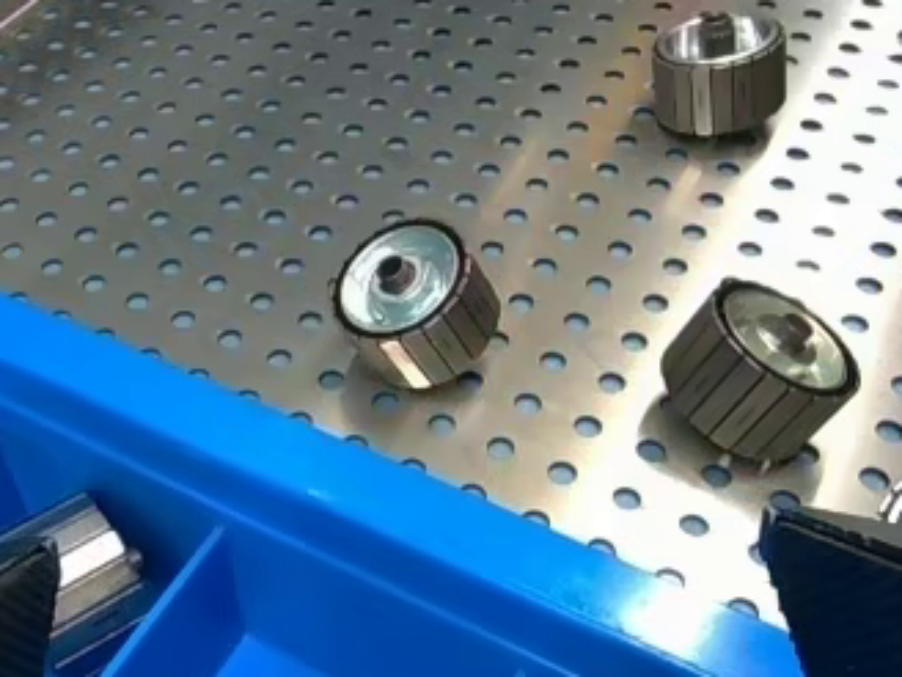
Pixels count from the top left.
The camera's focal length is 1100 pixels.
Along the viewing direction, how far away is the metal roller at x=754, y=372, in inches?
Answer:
9.6 in.
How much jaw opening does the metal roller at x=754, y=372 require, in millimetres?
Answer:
38 mm.
